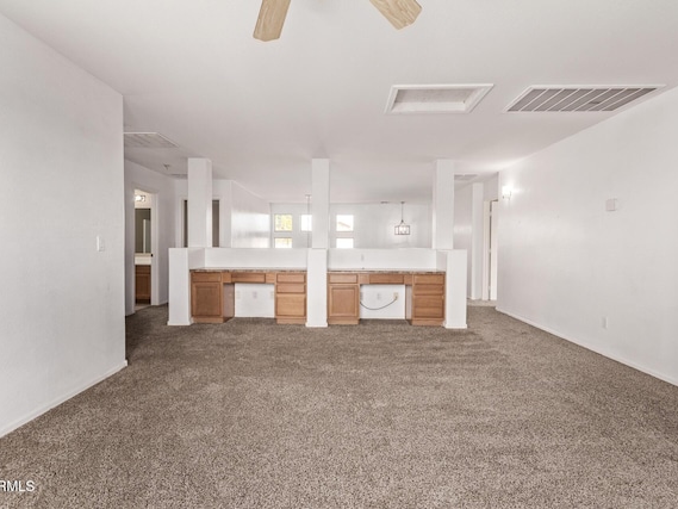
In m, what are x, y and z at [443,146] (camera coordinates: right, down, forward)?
(1.48, -1.54, 4.68)

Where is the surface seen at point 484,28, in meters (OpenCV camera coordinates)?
(0.95, -1.48, 2.16)

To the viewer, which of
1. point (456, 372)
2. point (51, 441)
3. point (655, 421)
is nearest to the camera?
point (51, 441)

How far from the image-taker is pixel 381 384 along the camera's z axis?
9.42ft

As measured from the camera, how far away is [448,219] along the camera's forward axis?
539 centimetres

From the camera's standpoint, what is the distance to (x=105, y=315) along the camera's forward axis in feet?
9.49

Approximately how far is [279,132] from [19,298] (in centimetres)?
307

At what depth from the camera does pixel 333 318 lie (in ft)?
16.7

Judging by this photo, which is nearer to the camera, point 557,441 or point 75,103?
point 557,441

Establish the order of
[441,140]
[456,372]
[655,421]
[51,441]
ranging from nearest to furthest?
[51,441] → [655,421] → [456,372] → [441,140]

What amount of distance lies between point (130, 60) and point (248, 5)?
48.6 inches

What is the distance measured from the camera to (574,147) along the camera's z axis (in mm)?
4261

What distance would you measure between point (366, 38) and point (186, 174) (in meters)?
5.37

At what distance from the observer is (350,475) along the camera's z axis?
1692mm

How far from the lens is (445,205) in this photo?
17.6ft

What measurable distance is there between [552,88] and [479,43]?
1129 millimetres

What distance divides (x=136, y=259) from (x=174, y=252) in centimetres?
229

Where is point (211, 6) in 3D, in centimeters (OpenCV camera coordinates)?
(-77, -149, 194)

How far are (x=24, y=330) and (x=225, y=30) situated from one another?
2.42 meters

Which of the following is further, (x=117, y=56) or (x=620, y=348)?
(x=620, y=348)

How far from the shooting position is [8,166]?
205 cm

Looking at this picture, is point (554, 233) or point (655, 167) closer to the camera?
point (655, 167)

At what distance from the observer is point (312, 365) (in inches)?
131
